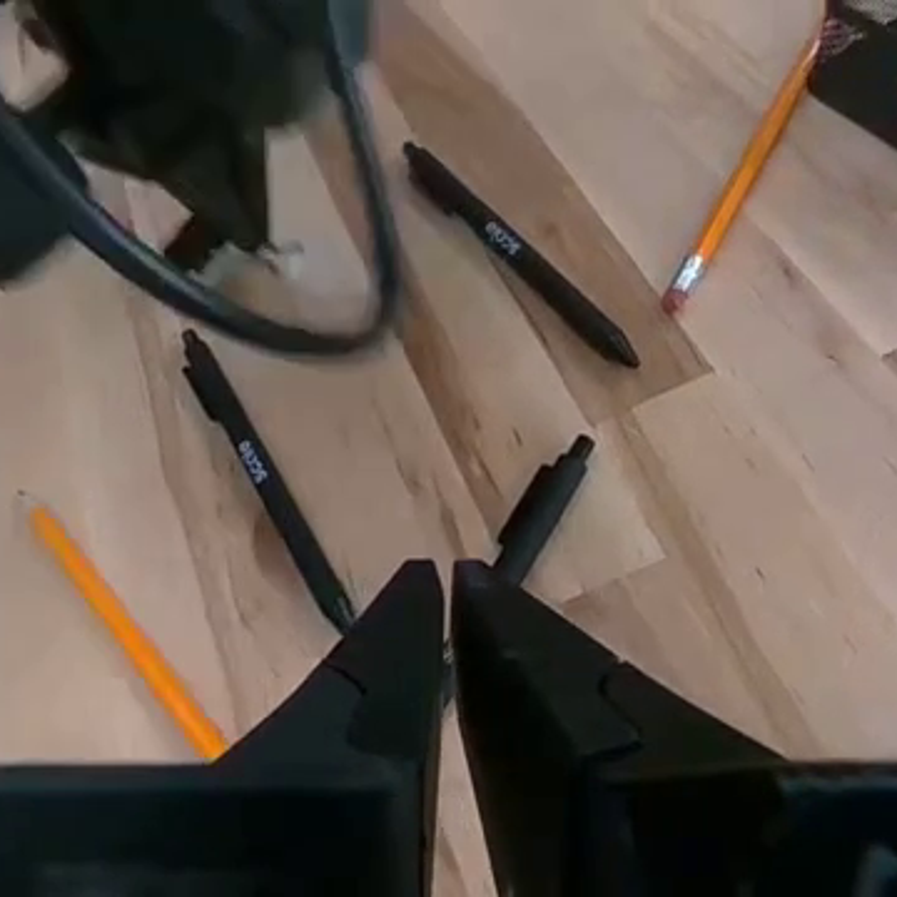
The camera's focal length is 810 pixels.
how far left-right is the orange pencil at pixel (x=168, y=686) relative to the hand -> left 76 millimetres
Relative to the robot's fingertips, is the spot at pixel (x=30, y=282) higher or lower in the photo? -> higher
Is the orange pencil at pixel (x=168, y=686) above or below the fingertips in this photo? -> below
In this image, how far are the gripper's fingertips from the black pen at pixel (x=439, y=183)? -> approx. 244 millimetres
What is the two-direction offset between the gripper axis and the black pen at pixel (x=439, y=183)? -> right 13 millimetres; up 43 millimetres
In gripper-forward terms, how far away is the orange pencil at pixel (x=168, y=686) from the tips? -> approx. 113 millimetres
